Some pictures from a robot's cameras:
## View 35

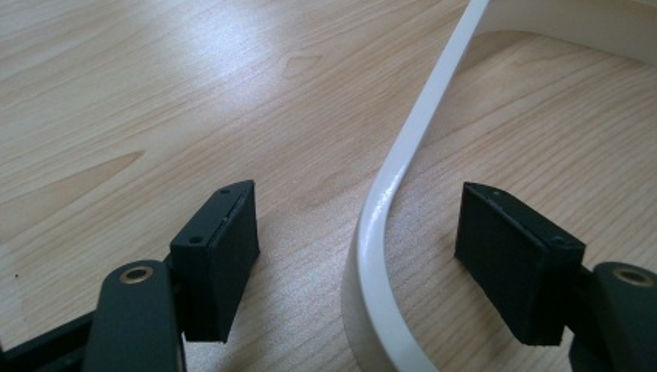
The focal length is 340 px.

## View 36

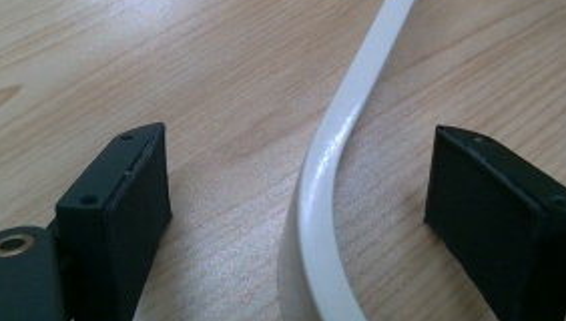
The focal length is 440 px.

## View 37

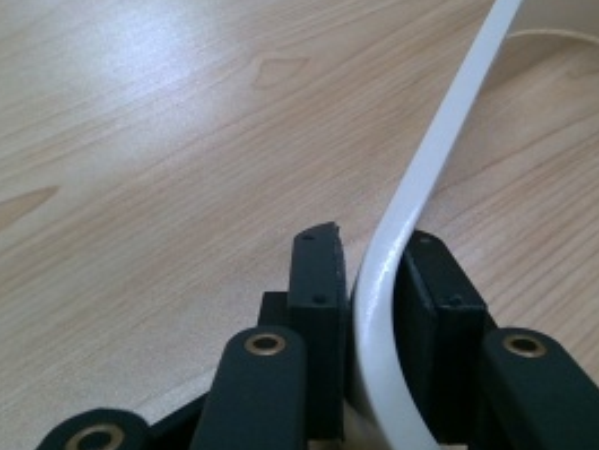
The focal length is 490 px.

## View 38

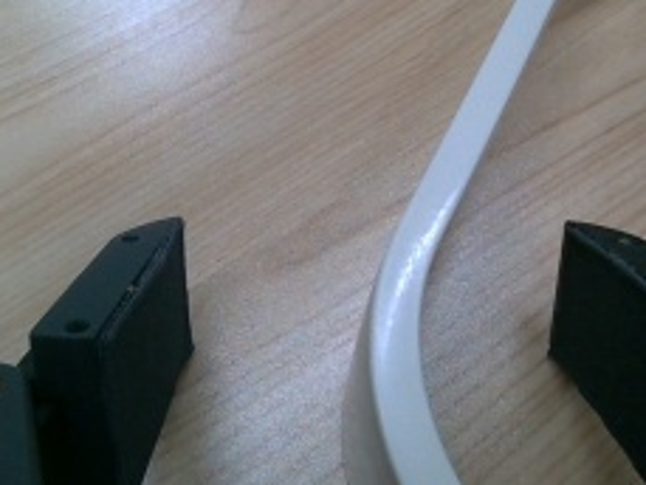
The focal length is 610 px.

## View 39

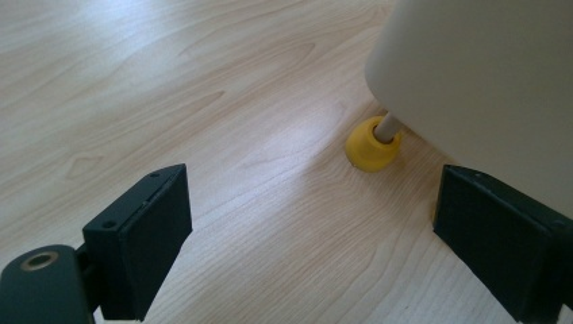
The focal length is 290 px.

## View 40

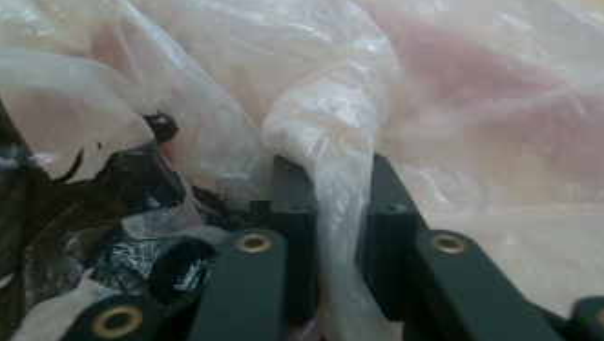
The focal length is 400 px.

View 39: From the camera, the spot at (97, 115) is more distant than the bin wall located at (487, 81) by 0.081 metres.
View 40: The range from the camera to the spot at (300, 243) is 0.078 metres.
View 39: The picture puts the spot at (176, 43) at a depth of 0.229 metres.
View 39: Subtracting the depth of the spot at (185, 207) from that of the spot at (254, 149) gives 0.110 metres.
